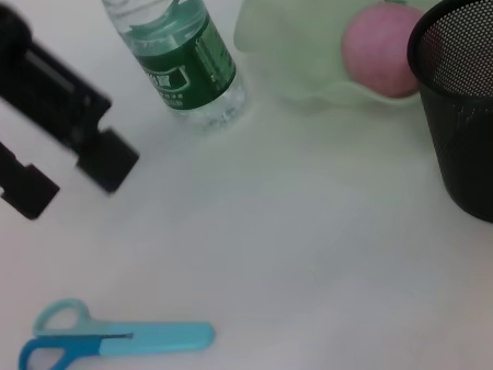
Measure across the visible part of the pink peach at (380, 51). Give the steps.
Physical span ≈ 6.1 cm
Edge pixels: (378, 94), (383, 1)
Apparent span = √((383 − 378)² + (94 − 1)²) = 93 px
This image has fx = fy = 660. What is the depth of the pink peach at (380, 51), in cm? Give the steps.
Distance from the camera = focal length × physical span ÷ apparent span = 660 × 6.1 ÷ 93 = 43.3 cm
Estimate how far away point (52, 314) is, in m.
0.419
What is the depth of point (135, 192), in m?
0.471
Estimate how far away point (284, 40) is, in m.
0.491
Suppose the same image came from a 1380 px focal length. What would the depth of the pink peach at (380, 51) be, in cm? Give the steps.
Distance from the camera = focal length × physical span ÷ apparent span = 1380 × 6.1 ÷ 93 = 90.5 cm
